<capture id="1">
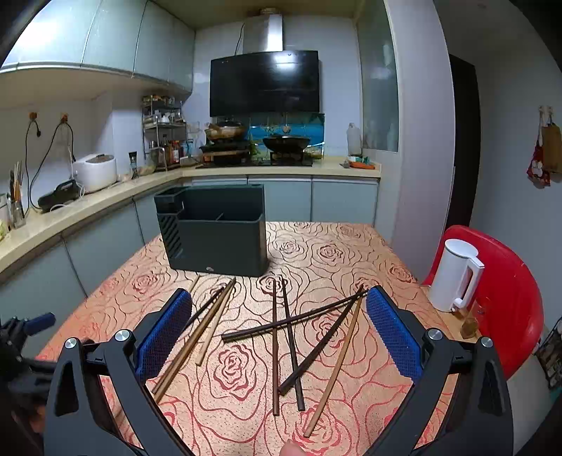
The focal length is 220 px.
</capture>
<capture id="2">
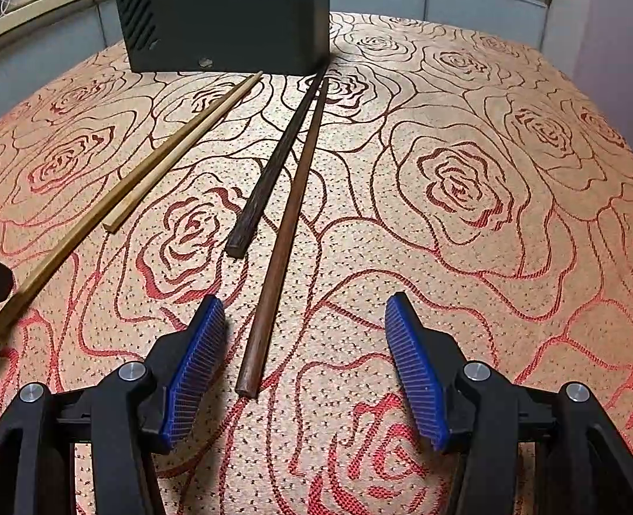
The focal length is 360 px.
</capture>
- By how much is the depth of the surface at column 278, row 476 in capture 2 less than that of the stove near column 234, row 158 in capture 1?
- 49.9 inches
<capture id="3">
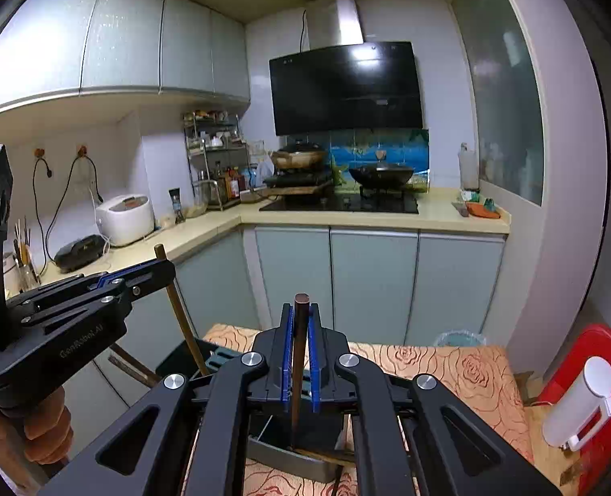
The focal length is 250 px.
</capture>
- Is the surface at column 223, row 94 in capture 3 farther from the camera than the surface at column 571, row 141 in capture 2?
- Yes
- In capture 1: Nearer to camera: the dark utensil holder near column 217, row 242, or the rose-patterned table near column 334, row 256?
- The dark utensil holder
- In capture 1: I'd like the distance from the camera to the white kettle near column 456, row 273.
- 19.4 inches
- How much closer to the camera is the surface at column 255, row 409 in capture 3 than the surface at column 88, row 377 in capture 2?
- 1.7 inches
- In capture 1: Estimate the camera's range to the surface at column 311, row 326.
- 11.3 inches
